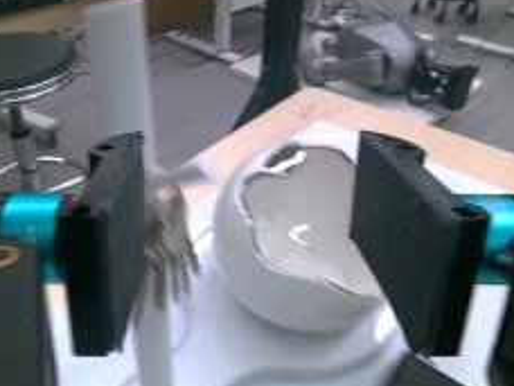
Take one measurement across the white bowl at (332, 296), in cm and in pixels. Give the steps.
True size ≈ 12.1 cm
Edges: (270, 149), (310, 330)
Size in pixels = √((310 − 270)² + (330 − 149)²) = 185 px
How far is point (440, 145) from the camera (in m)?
0.60
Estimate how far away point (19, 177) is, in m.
1.53
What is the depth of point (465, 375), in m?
0.33
